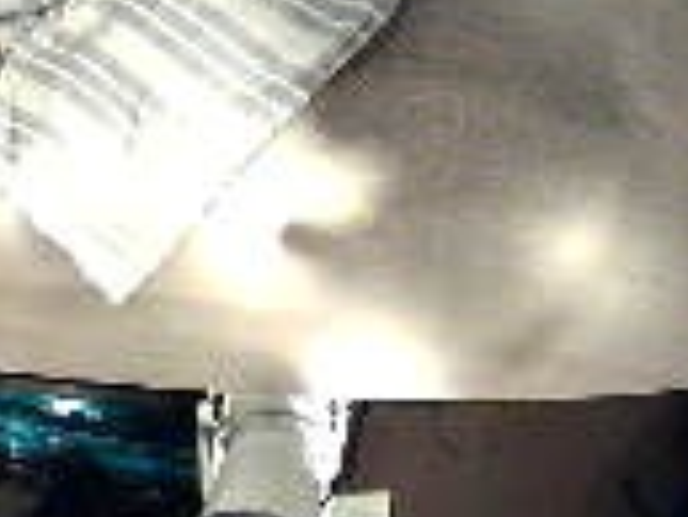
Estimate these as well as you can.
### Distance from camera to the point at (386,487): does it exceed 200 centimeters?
no

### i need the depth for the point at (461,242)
It's 25.4 centimeters away.

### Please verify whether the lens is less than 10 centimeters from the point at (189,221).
no

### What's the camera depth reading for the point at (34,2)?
16.8 centimeters, roughly.

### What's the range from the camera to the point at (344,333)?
Roughly 26.0 centimeters from the viewpoint.

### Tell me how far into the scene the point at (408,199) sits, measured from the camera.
Roughly 24.7 centimeters.

